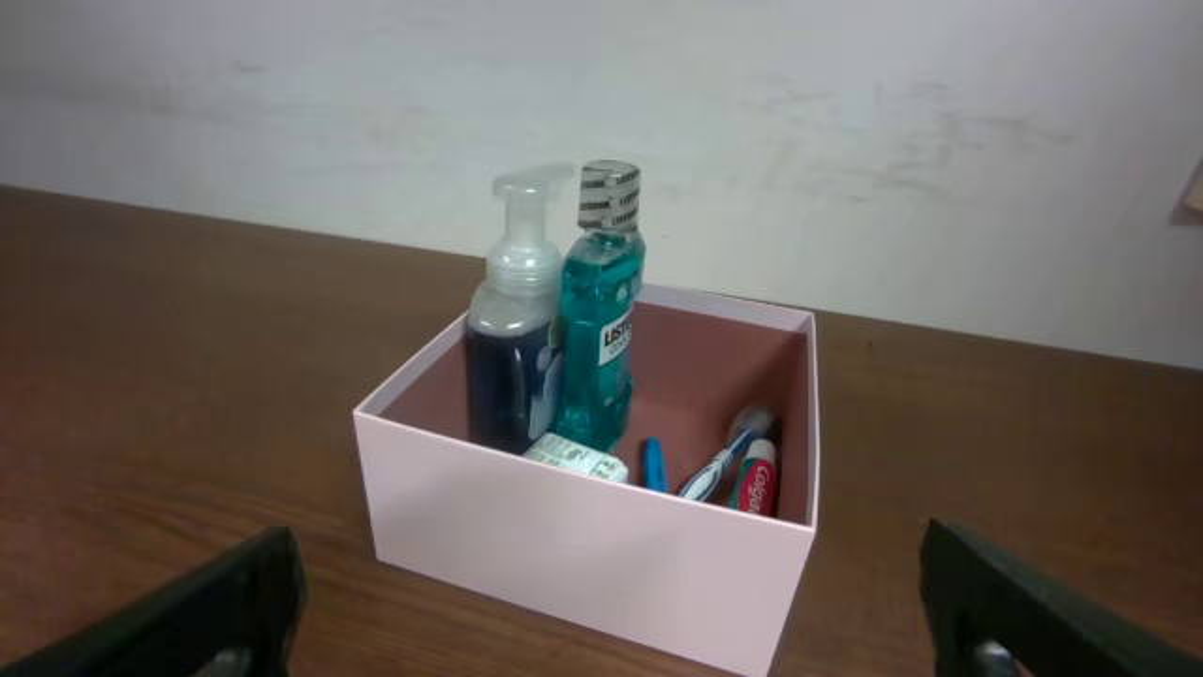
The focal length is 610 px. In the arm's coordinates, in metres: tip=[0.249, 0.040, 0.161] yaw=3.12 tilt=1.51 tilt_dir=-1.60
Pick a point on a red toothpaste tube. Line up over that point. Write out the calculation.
Red toothpaste tube: pixel (754, 495)
Spot straight below the gripper: below the picture
Gap right in the picture ~ 0.099 m
Gap up in the picture ~ 0.193 m
Picture right, in the arm's axes = (cos(yaw), sin(yaw)) = (cos(3.12), sin(3.12)) = (-1.000, 0.022)
Picture up, in the arm's axes = (-sin(yaw), cos(yaw)) = (-0.022, -1.000)
Move = gap right * picture right + gap up * picture up = 0.099 * (-1.000, 0.022) + 0.193 * (-0.022, -1.000) = (-0.103, -0.191) m
Goal = tip + move = (0.249, 0.040) + (-0.103, -0.191) = (0.146, -0.151) m
Length of the move = sqrt((-0.103)**2 + (-0.191)**2) = 0.217 m
Lined up already (within 0.02 m)? 0.217 >= 0.02, so no
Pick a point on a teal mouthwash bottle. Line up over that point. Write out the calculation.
Teal mouthwash bottle: pixel (604, 264)
Spot straight below the gripper: below the picture
Gap right in the picture ~ 0.006 m
Gap up in the picture ~ 0.228 m
Picture right, in the arm's axes = (cos(yaw), sin(yaw)) = (cos(3.12), sin(3.12)) = (-1.000, 0.022)
Picture up, in the arm's axes = (-sin(yaw), cos(yaw)) = (-0.022, -1.000)
Move = gap right * picture right + gap up * picture up = 0.006 * (-1.000, 0.022) + 0.228 * (-0.022, -1.000) = (-0.011, -0.228) m
Goal = tip + move = (0.249, 0.040) + (-0.011, -0.228) = (0.238, -0.188) m
Length of the move = sqrt((-0.011)**2 + (-0.228)**2) = 0.228 m
Lined up already (within 0.02 m)? 0.228 >= 0.02, so no
